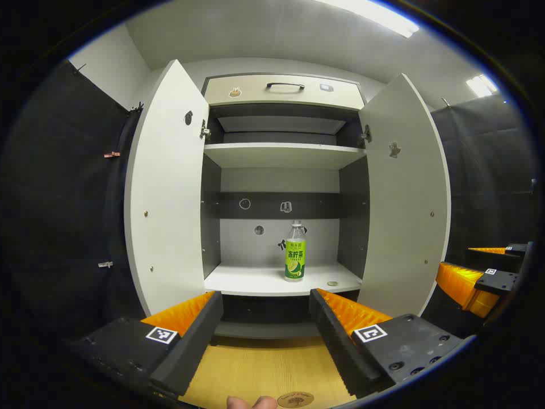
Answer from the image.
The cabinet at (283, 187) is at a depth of 73.6 cm.
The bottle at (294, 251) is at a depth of 52.5 cm.
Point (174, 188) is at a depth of 31.4 cm.
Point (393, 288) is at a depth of 31.0 cm.
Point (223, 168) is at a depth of 72.9 cm.
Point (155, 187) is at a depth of 24.9 cm.
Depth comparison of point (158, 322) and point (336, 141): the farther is point (336, 141).
